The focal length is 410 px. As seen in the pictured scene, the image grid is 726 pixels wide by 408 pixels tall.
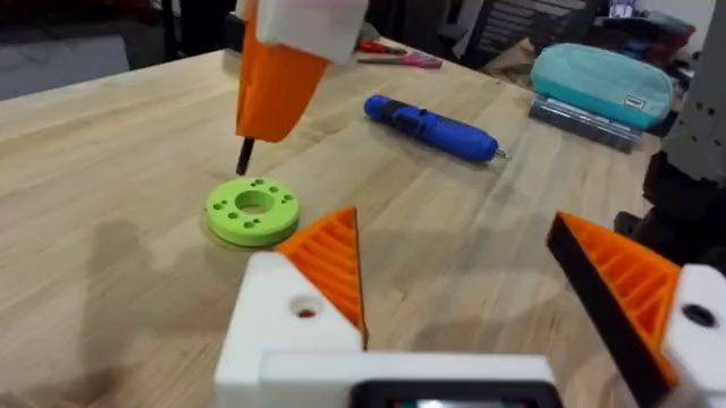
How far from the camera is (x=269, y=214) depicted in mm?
388

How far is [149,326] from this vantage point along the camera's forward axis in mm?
300

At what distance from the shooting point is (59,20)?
4.274ft

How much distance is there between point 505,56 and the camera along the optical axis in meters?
1.520

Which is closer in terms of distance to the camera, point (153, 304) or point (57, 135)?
point (153, 304)

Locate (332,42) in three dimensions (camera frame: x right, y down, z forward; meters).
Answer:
(-0.009, -0.057, 0.143)

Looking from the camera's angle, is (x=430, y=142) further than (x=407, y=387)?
Yes

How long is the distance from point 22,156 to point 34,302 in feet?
0.661

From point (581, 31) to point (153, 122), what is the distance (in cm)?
146.7

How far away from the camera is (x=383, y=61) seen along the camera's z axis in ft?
2.786

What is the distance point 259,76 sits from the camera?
150mm

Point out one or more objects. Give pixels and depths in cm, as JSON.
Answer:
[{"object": "teal case", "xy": [600, 77], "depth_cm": 73.5}]

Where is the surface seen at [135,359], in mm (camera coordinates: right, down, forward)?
(-151, 102, 279)

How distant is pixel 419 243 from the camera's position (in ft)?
1.411

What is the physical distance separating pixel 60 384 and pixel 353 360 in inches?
9.85

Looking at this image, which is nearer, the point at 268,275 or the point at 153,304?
the point at 268,275

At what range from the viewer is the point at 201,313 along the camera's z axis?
1.037ft

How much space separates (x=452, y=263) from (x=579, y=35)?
1.397 meters
